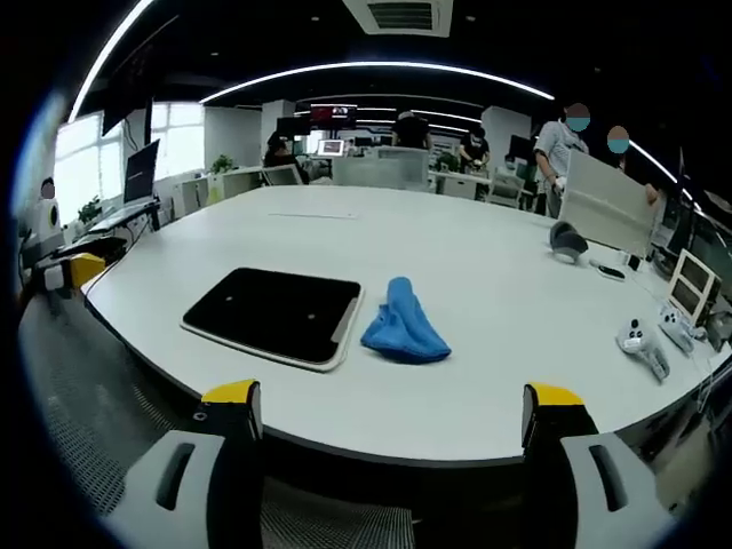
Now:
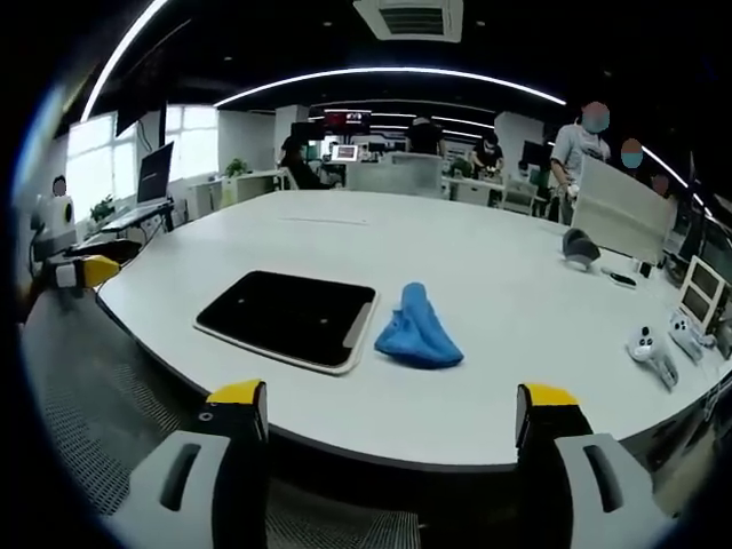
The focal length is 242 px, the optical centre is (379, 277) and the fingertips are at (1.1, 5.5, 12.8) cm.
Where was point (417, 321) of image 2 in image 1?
[404, 316]
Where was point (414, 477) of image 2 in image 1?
[410, 473]
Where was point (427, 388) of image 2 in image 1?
[414, 383]
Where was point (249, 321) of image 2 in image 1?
[237, 320]
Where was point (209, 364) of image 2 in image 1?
[197, 364]
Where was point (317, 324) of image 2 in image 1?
[304, 320]
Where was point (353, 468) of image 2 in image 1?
[348, 466]
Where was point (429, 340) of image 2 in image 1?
[415, 334]
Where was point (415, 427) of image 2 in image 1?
[405, 423]
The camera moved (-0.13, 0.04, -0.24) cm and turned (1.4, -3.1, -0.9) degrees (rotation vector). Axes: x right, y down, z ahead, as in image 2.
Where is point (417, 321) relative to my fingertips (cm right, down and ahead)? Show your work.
In image 1: (404, 316)
Lens distortion: small
Without the rotation = (404, 316) rotated by (-1.4, 3.1, 0.9) degrees = (417, 323)
Disparity in y = 323 − 321 = 2 px, too small to triangulate
Depth by eye ≈ 25.8 cm
Right of the camera = (x − centre x) × depth ÷ focal length = (417 − 379) × 25.8 ÷ 242 = 4.1 cm
Down from the camera = (y − centre y) × depth ÷ focal length = (321 − 277) × 25.8 ÷ 242 = 4.7 cm
Offset = (right, down, depth) − fingertips = (4.1, 4.7, 25.8) − (1.1, 5.5, 12.8) = (3.0, -0.8, 13.0) cm
Is that point where the fingertips would close? no
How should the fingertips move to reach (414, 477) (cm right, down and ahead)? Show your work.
In image 1: (410, 473)
Lens distortion: too large to triangulate
Depth by eye ≈ 13.7 cm
Right of the camera ≈ 2.7 cm
Down from the camera ≈ 15.4 cm
Offset = (right, down, depth) − fingertips = (2.7, 15.4, 13.7) − (1.1, 5.5, 12.8) = (1.6, 9.9, 0.9) cm
Is that point where the fingertips would close? no
